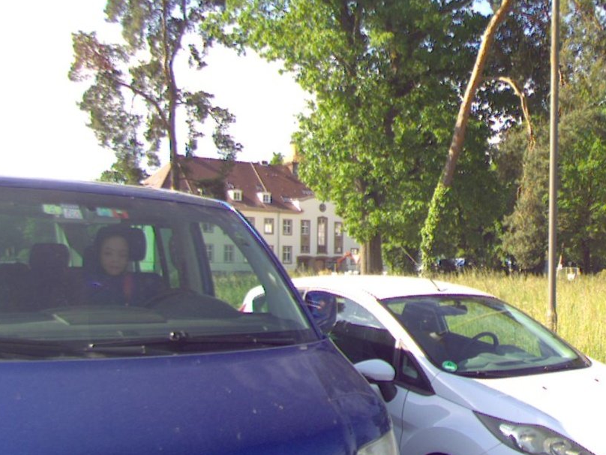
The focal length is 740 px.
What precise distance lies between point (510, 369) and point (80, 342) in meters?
2.43

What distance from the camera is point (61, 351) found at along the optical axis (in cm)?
249

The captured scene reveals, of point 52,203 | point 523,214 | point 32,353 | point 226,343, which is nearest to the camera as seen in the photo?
point 32,353

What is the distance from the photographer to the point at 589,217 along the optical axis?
61551 millimetres

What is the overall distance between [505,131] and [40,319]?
3098 centimetres

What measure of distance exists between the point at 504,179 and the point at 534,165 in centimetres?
271

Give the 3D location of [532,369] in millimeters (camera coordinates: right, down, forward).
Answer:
(1359, 803, 4229)

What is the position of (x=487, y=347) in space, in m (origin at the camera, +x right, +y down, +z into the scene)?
(1.34, 0.83, 5.20)

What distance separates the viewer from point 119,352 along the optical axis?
254 centimetres

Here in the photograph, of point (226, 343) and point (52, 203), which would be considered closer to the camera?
point (226, 343)

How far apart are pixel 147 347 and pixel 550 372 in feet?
8.40

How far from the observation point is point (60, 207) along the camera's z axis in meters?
3.12

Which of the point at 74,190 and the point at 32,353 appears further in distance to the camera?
the point at 74,190

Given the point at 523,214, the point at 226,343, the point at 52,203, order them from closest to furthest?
the point at 226,343
the point at 52,203
the point at 523,214

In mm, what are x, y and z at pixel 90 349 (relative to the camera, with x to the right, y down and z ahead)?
(-668, 383, 2528)

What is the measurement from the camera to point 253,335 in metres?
2.90

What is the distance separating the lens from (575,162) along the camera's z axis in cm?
5969

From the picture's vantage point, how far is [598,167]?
62.6m

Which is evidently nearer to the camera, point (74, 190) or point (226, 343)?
point (226, 343)

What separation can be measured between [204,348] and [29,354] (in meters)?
0.56

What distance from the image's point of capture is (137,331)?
8.84 feet

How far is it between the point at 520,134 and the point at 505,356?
92.0ft

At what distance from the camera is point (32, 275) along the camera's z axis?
5587 millimetres
